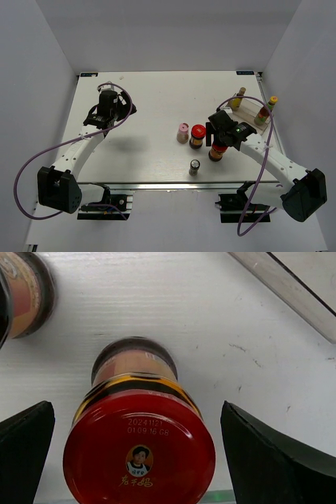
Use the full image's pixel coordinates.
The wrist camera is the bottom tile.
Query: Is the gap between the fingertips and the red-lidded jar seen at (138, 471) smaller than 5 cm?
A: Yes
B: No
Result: A
